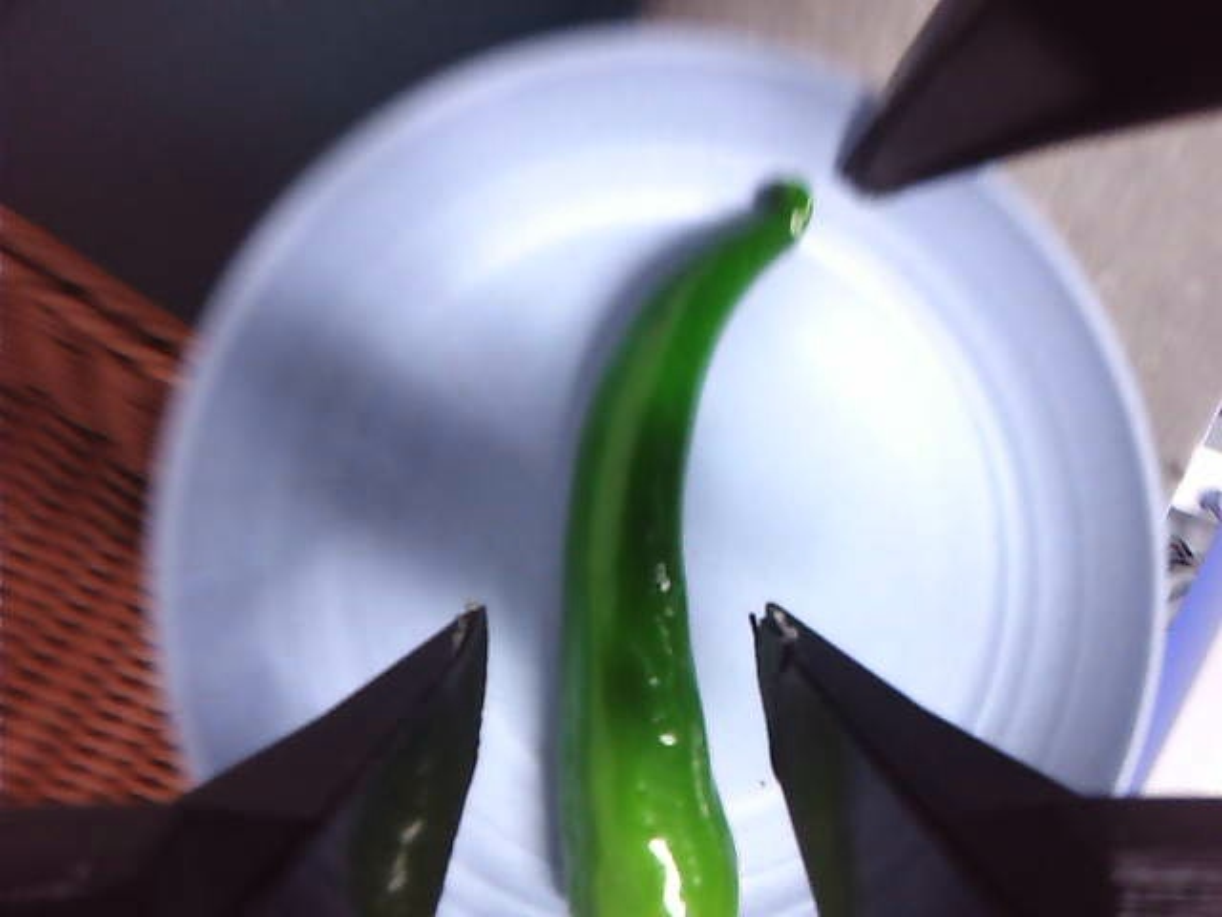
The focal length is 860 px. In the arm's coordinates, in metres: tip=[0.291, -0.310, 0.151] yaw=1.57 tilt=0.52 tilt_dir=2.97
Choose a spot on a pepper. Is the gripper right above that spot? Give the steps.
Pepper: pixel (642, 820)
Going straight down, the gripper lands at: (584, 613)
Gap right in the picture ≈ 0.010 m
Gap up in the picture ≈ -0.044 m
Picture right, in the arm's axes = (cos(yaw), sin(yaw)) = (cos(1.57), sin(1.57)) = (0.001, 1.000)
Picture up, in the arm's axes = (-sin(yaw), cos(yaw)) = (-1.000, 0.001)
Move = gap right * picture right + gap up * picture up = 0.010 * (0.001, 1.000) + (-0.044) * (-1.000, 0.001) = (0.044, 0.010) m
New position = tip + move = (0.291, -0.310) + (0.044, 0.010) = (0.335, -0.300) m
Length of the move = sqrt(0.044^2 + 0.010^2) = 0.045 m
Lined up (within 0.02 m)? 0.045 >= 0.02, so no
